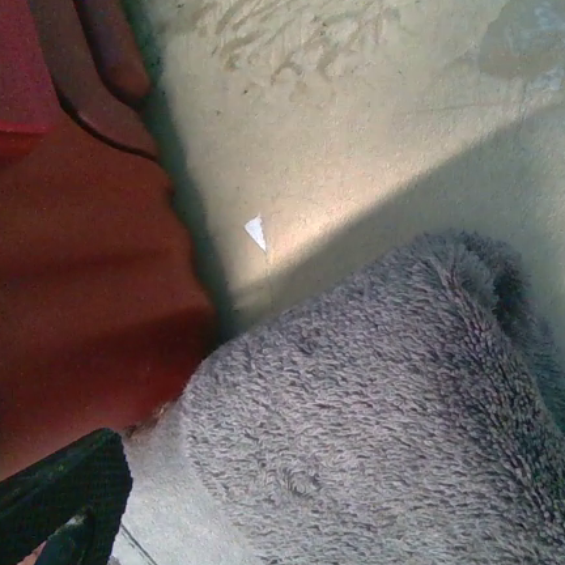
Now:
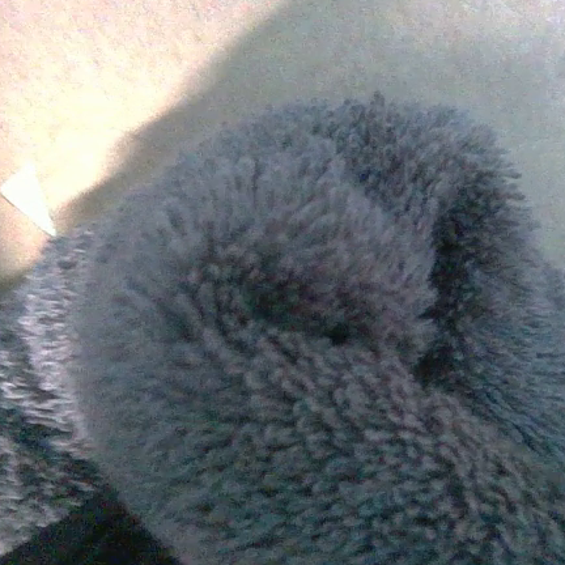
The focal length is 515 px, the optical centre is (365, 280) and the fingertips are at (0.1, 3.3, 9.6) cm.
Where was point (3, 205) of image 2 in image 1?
[243, 234]
